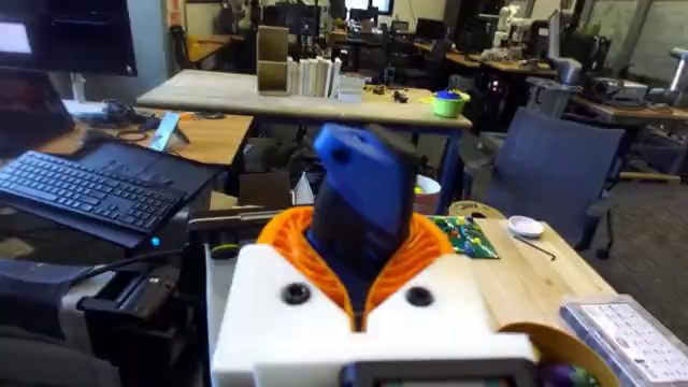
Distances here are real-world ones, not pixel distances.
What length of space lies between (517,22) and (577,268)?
427.6 centimetres

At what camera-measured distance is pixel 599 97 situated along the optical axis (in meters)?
3.482

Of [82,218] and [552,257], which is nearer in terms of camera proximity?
[82,218]

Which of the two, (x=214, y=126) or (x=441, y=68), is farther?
(x=441, y=68)

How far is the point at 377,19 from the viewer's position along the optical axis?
17.661ft

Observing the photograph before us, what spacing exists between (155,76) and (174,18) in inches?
22.32

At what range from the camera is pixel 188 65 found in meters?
3.114

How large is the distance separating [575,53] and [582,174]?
263.3cm

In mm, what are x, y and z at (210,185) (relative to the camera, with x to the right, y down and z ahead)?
(-303, -6, 861)

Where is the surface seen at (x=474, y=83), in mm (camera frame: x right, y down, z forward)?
(1482, -1236, 4624)

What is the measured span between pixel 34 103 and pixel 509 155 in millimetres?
1953

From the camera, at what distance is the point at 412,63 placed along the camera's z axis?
5.040 meters

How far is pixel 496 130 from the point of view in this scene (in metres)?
4.394

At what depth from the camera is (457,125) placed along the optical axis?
2130mm

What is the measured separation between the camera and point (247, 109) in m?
1.774

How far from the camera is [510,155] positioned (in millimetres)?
1954

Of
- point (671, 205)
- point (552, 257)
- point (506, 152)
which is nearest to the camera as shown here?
point (552, 257)

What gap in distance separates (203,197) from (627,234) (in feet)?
10.014

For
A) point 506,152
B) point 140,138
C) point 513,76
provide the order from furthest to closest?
point 513,76 → point 506,152 → point 140,138

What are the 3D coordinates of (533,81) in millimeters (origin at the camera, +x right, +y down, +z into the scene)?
(1707, -988, 3622)

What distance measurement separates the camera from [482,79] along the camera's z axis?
176.33 inches

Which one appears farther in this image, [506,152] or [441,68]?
[441,68]

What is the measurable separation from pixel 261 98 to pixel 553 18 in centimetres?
305.9
